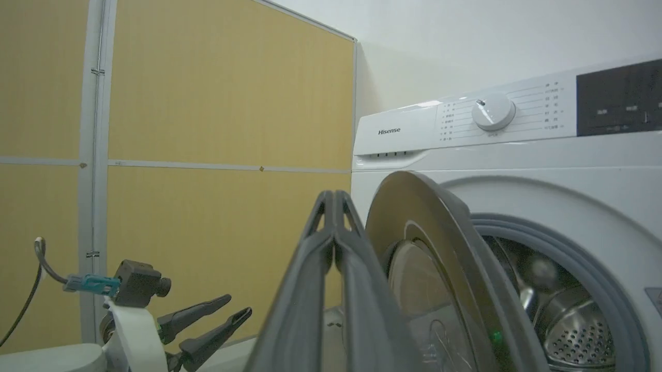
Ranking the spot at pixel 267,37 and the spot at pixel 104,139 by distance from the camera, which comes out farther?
spot at pixel 267,37
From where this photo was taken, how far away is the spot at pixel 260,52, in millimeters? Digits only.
958
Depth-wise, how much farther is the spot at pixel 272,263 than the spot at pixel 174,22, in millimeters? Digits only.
267
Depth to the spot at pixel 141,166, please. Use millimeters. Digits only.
761
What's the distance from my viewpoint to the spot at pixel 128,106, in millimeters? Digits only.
729
